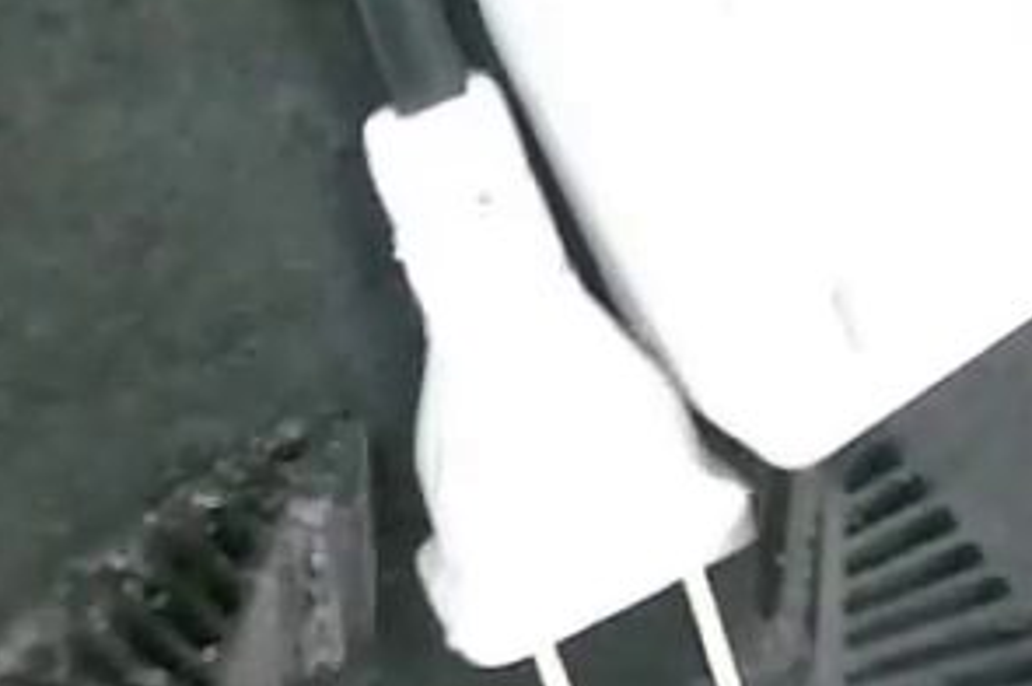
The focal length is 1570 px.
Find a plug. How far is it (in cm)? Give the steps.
Pixel: (575, 495)
Endpoints: (378, 118), (619, 611)
Size in pixels = √((619 - 378)² + (611 - 118)²) = 549 px
Physical size ≈ 3.9 cm
Depth = focal length × physical size / size in pixels = 1570 × 3.9 / 549 = 11.2 cm
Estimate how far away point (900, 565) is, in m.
0.10
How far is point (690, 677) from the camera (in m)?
0.14
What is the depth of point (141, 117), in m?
0.10
